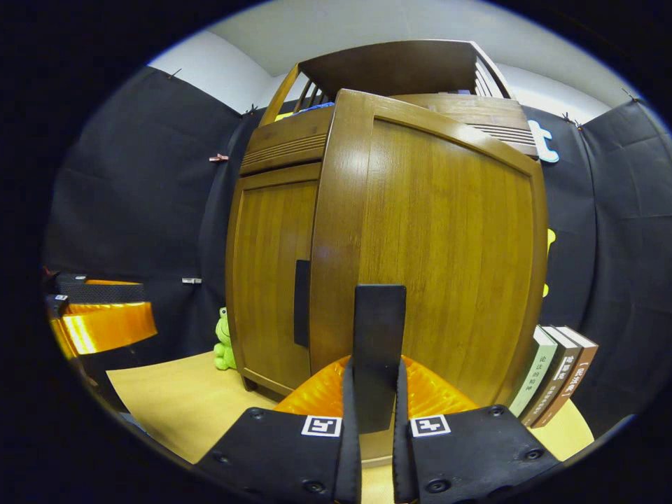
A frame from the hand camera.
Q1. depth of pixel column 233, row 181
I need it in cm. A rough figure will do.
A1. 108 cm.

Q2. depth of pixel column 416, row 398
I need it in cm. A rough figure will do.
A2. 8 cm.

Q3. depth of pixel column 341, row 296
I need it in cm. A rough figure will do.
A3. 16 cm.

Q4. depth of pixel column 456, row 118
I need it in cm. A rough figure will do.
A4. 26 cm.

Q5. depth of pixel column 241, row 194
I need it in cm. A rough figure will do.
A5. 45 cm.

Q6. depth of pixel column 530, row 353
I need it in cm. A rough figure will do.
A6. 28 cm.

